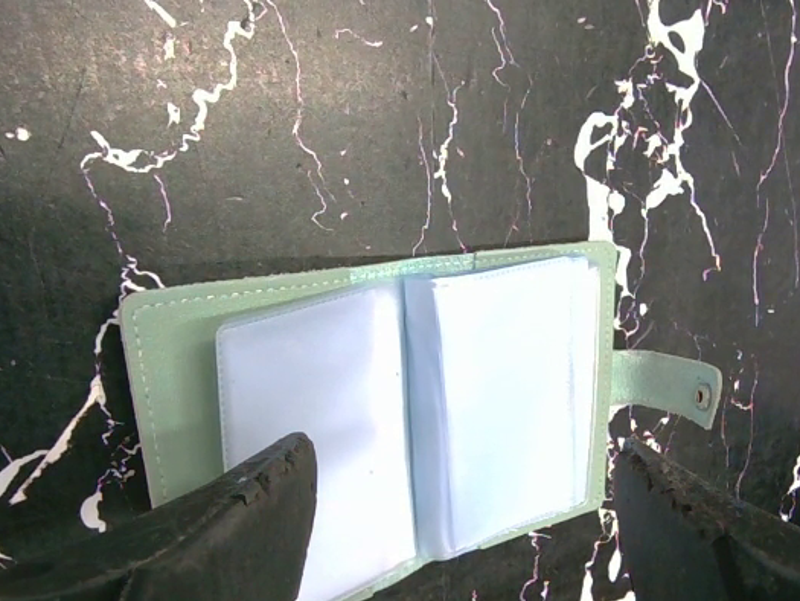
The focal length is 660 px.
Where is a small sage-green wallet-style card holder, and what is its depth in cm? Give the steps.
Pixel: (438, 362)
Edges: (147, 467), (719, 388)
Apparent span = sqrt((719 - 147)^2 + (467 - 388)^2) = 577 px
Physical span: about 18.3 cm
Distance from the camera = focal length * physical span / apparent span = 660 * 18.3 / 577 = 20.9 cm
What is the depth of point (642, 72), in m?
0.225
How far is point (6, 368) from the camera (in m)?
0.152
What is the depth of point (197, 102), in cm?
15.9
